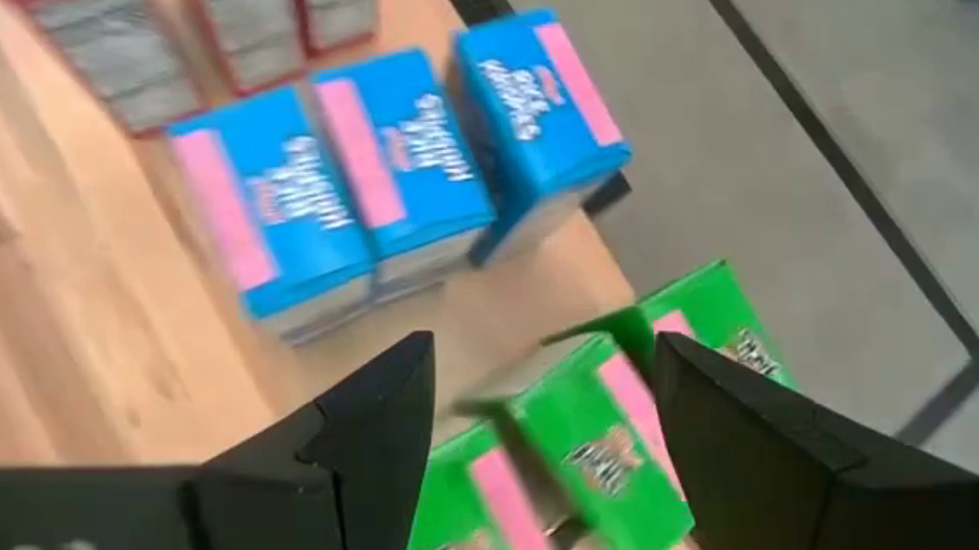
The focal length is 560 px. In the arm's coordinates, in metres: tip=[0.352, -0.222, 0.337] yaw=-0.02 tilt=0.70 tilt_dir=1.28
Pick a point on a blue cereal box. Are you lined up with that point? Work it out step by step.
Blue cereal box: at (253, 159)
Where the gripper would land if lowered vertically: (407, 421)
Error right in the image: about -0.075 m
Error up in the image: about 0.072 m
Image right, in the arm's axes = (cos(yaw), sin(yaw)) = (cos(-0.02), sin(-0.02)) = (1.000, -0.020)
Image up, in the arm's axes = (-sin(yaw), cos(yaw)) = (0.020, 1.000)
Move = error right * image right + error up * image up = -0.075 * (1.000, -0.020) + 0.072 * (0.020, 1.000) = (-0.074, 0.073) m
Target = tip + move = (0.352, -0.222) + (-0.074, 0.073) = (0.278, -0.149) m
Distance to move = sqrt((-0.074)^2 + 0.073^2) = 0.104 m
Lined up (within 0.02 m)? 0.104 >= 0.02, so no
